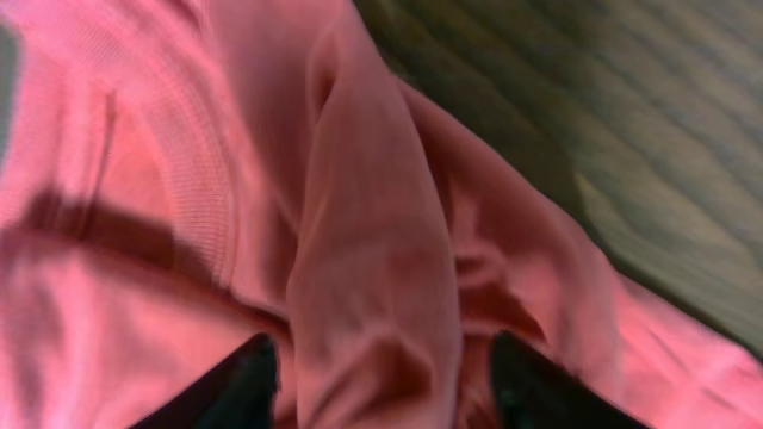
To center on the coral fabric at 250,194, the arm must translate left.
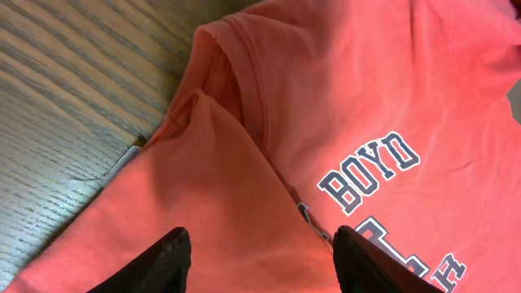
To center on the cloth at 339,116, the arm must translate right.
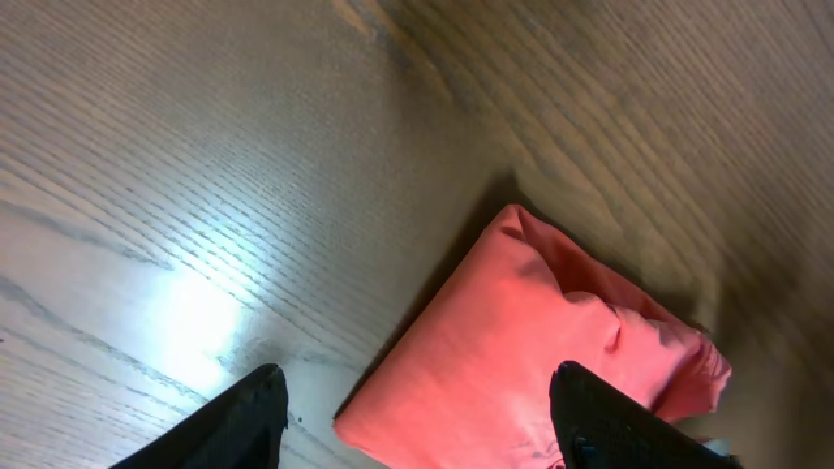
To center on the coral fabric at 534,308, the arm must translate right.
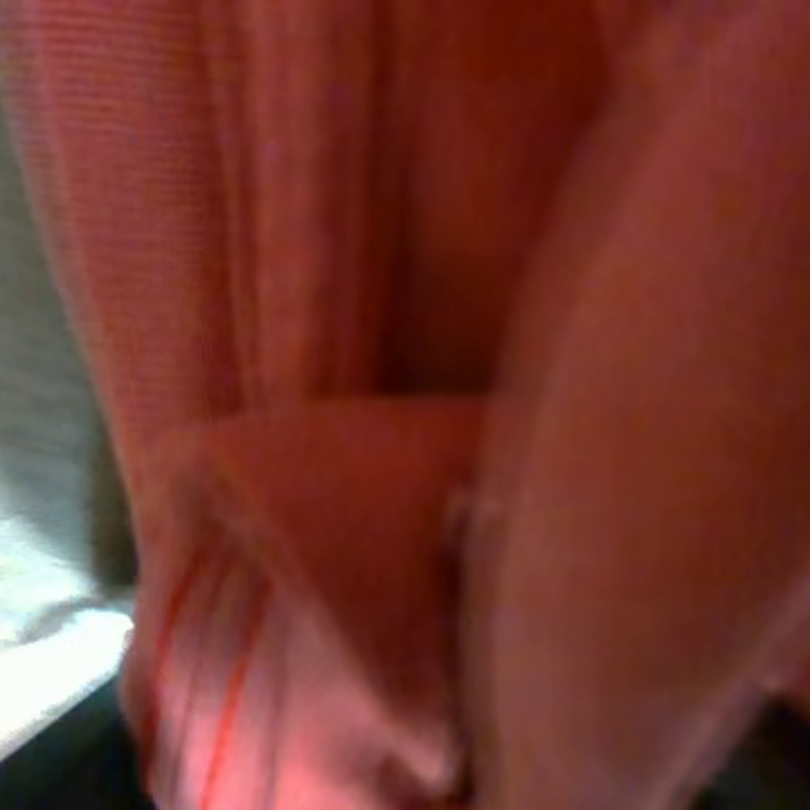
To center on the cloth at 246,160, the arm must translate left.
